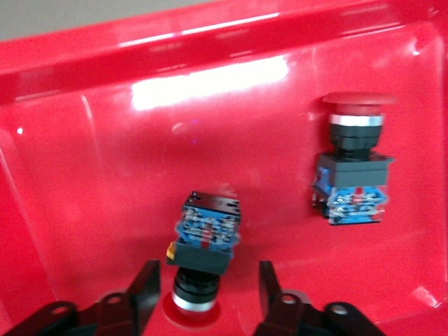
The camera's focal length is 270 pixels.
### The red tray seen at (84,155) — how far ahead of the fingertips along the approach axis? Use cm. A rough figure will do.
Approximately 1 cm

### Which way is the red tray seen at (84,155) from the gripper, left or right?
Left

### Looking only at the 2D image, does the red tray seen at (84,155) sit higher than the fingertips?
Yes

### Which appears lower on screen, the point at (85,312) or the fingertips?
The point at (85,312)

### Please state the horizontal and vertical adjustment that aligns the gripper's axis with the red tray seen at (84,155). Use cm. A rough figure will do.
Left by 8 cm, up by 7 cm

